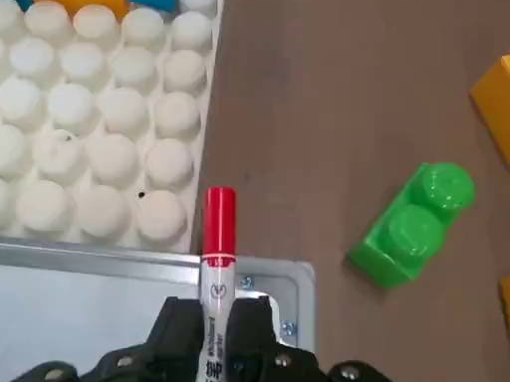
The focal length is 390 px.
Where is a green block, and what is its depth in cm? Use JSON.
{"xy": [405, 237], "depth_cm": 18.2}
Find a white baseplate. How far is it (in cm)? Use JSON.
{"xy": [129, 238], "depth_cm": 20.4}
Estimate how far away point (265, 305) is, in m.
0.136
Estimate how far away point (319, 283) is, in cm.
22.7
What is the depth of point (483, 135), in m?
0.268
